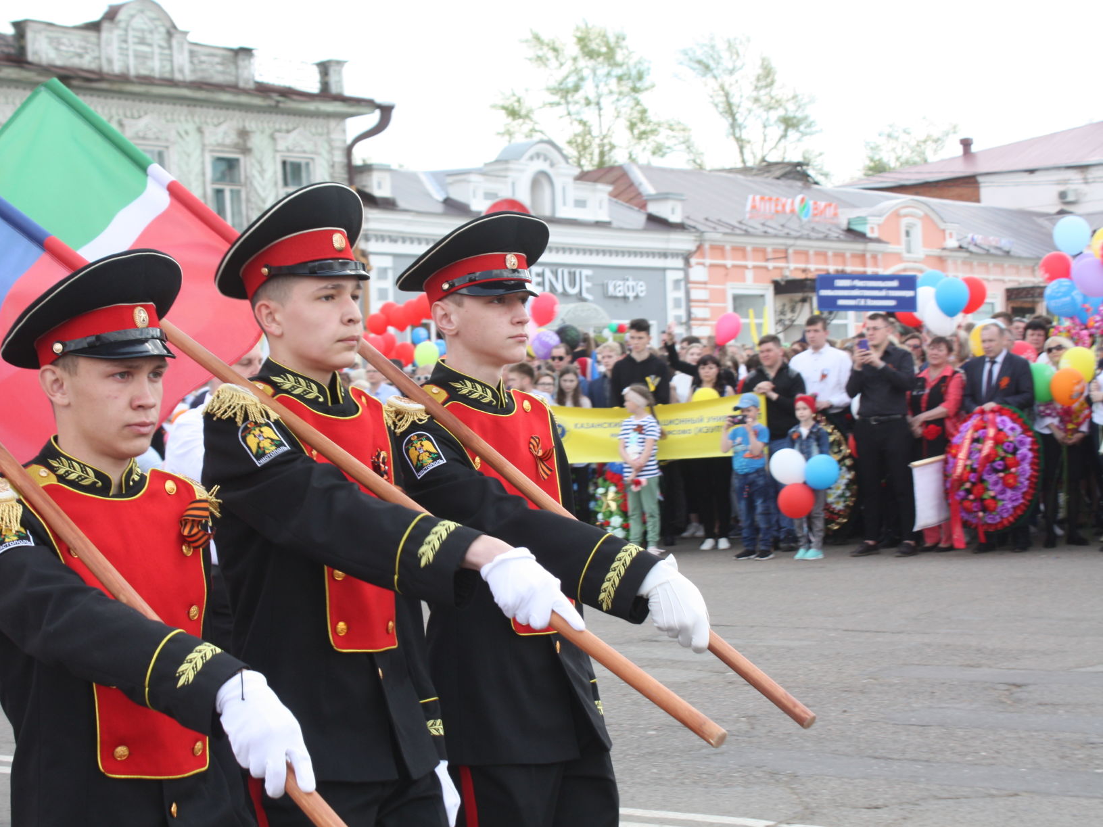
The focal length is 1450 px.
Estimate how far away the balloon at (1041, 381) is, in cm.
1165.6
